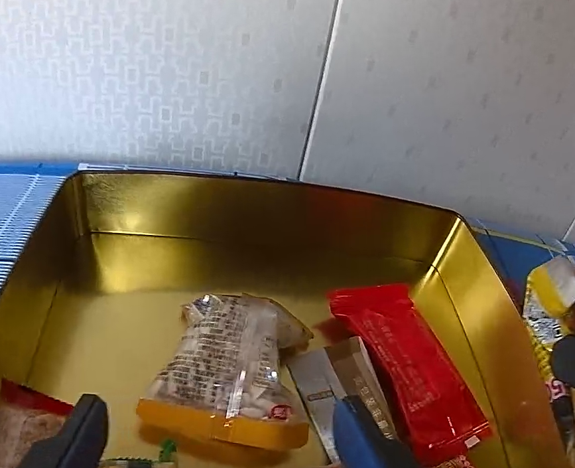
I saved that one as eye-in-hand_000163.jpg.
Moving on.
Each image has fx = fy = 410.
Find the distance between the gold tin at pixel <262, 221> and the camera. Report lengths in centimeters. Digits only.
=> 27.5
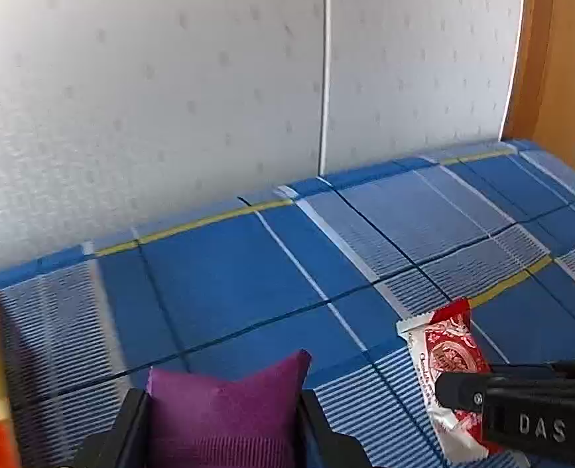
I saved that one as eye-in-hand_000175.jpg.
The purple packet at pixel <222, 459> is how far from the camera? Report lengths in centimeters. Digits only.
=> 8.8
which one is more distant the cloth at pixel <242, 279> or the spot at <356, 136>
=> spot at <356, 136>
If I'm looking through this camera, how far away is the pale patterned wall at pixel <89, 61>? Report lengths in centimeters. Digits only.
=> 25.8
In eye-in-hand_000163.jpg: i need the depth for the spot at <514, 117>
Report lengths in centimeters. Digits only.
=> 37.2
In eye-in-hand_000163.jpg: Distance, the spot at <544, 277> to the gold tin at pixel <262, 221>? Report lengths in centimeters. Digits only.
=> 18.2
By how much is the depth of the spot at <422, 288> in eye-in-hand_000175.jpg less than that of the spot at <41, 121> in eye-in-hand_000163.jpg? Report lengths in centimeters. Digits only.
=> 5.6
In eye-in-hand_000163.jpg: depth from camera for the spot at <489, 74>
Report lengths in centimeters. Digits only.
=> 34.4
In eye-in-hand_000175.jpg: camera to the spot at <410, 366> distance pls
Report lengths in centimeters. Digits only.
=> 21.9
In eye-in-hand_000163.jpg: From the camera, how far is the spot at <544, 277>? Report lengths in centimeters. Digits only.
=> 14.2
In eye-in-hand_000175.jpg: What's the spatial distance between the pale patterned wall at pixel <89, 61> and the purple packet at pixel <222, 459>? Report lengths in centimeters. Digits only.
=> 28.4
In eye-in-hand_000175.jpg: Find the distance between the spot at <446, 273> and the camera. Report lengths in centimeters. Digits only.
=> 28.4
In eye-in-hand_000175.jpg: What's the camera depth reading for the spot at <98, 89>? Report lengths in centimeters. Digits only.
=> 27.4
